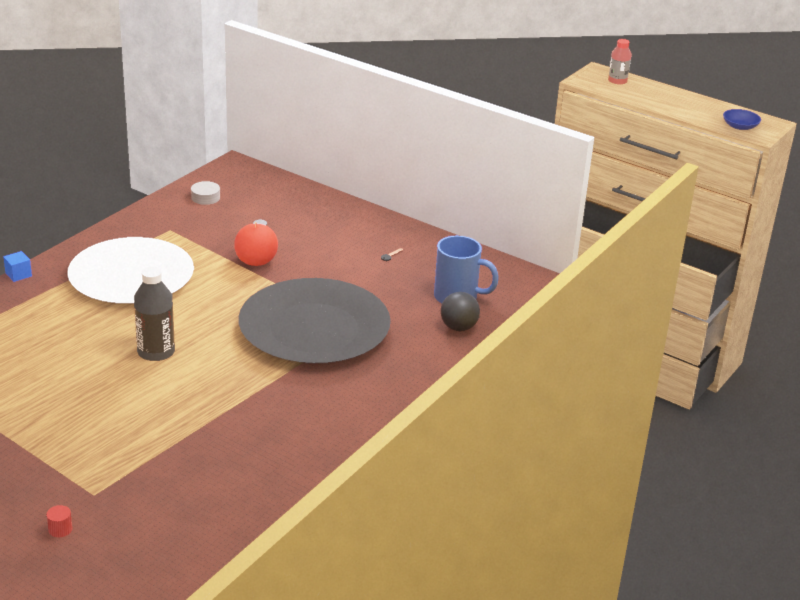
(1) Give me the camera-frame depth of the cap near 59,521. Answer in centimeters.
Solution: Looks like 178 cm.
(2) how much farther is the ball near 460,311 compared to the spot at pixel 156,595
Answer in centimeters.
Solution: Just about 48 cm.
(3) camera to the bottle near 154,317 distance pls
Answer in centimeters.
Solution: It's about 208 cm away.
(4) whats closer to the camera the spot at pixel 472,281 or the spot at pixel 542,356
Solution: The spot at pixel 542,356, by the look of it.
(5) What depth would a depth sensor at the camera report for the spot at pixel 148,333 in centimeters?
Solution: Roughly 210 cm.
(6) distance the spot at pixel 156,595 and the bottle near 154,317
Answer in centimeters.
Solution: About 51 cm apart.
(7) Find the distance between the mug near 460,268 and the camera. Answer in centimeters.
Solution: That's 225 cm.
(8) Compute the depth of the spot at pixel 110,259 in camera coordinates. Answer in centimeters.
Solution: Somewhere near 236 cm.
